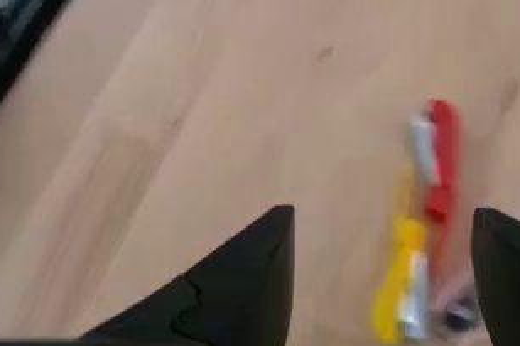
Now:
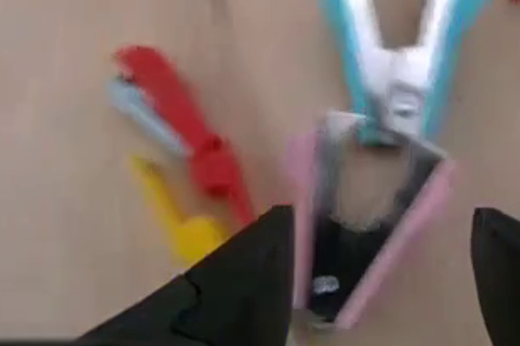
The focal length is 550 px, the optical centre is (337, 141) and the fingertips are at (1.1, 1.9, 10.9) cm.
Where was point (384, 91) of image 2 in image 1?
out of view
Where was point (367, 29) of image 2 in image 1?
out of view
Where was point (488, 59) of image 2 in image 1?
out of view
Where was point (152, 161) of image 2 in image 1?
[409, 171]
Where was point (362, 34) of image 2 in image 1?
out of view
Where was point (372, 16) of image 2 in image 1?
out of view
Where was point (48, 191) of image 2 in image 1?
[341, 150]
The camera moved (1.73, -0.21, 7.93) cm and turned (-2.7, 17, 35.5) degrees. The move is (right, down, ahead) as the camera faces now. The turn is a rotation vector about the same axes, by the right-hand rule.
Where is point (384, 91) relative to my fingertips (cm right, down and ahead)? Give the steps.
In image 1: out of view, so can't triangulate
Depth ~ 15.5 cm
Right of the camera = (x - centre x) * depth / focal length = (384 - 337) * 15.5 / 550 = 1.3 cm
Down from the camera = (y - centre y) * depth / focal length = (91 - 141) * 15.5 / 550 = -1.4 cm
Offset = (right, down, depth) - fingertips = (1.3, -1.4, 15.5) - (1.1, 1.9, 10.9) = (0.2, -3.3, 4.6) cm
Would the fingertips close on that exact spot? no
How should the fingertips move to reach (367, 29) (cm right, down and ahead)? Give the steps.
In image 1: out of view, so can't triangulate
Depth ~ 15.6 cm
Right of the camera = (x - centre x) * depth / focal length = (367 - 337) * 15.6 / 550 = 0.9 cm
Down from the camera = (y - centre y) * depth / focal length = (29 - 141) * 15.6 / 550 = -3.2 cm
Offset = (right, down, depth) - fingertips = (0.9, -3.2, 15.6) - (1.1, 1.9, 10.9) = (-0.2, -5.1, 4.7) cm
Would the fingertips close on that exact spot? no
